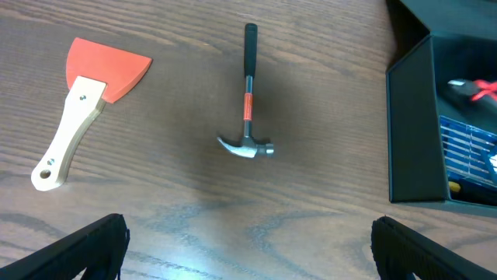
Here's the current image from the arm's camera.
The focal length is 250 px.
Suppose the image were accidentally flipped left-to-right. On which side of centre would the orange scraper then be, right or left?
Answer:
right
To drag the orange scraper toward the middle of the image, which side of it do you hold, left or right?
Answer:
right
